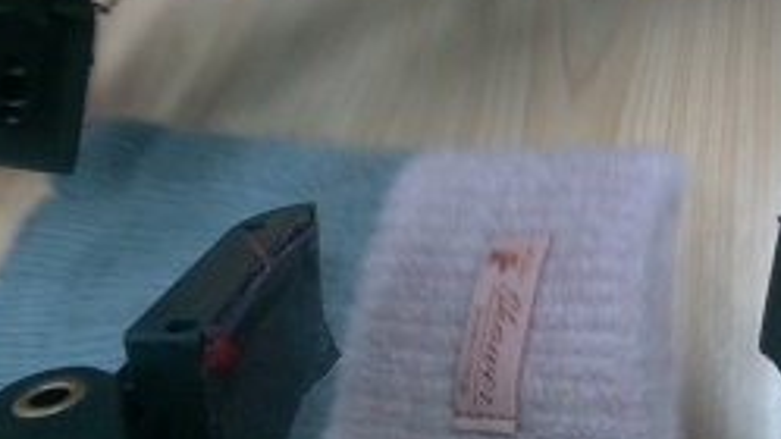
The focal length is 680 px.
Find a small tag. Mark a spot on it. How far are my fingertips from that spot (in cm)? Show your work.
Where the fingertips would meet: at (541, 274), depth: about 11.4 cm
Small tag: at (512, 264), depth: about 14.9 cm
Ahead = object depth - fingertip depth = 14.9 - 11.4 = 3.5 cm
Right of the fingertips: about -0.3 cm
Down from the fingertips: about 0.0 cm
Straight-line distance = sqrt(ahead^2 + right^2 + down^2) = sqrt(3.5^2 + (-0.3)^2 + 0.0^2) = 3.5 cm
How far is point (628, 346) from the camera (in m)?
0.134
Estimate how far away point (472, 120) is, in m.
0.172
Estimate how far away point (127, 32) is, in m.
0.222
